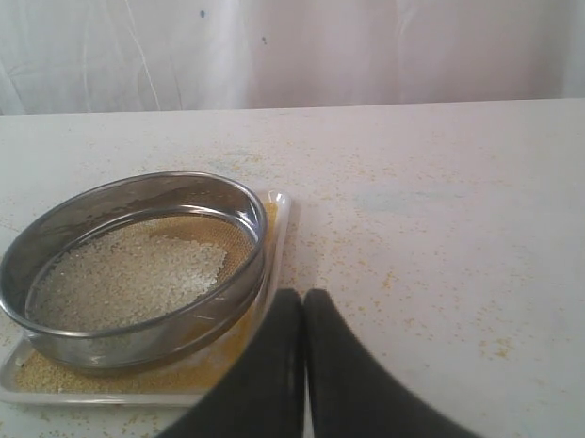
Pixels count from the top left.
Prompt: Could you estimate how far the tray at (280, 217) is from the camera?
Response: About 47.6 centimeters

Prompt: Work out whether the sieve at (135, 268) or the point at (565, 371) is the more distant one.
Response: The sieve at (135, 268)

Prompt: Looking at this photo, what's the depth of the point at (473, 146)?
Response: About 56.9 centimeters

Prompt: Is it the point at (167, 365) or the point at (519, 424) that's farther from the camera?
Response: The point at (167, 365)

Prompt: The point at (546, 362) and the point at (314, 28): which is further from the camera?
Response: The point at (314, 28)

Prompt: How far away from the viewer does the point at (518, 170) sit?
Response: About 50.8 centimeters

